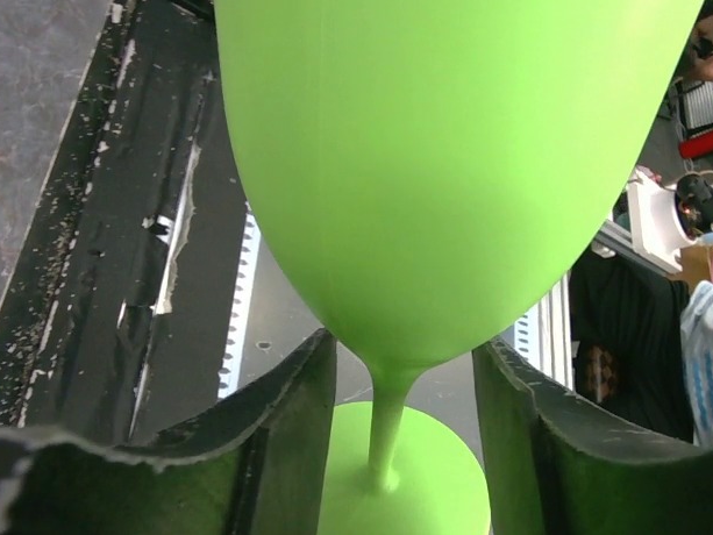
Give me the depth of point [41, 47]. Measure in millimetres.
Depth: 371 mm.
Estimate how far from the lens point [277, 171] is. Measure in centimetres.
About 8.4 cm.
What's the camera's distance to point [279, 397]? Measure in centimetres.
Its depth is about 9.2 cm.
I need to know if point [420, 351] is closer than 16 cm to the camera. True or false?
true
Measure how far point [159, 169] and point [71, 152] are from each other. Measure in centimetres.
I'd say 5.6 cm.
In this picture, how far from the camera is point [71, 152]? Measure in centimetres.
Its depth is about 36.7 cm.
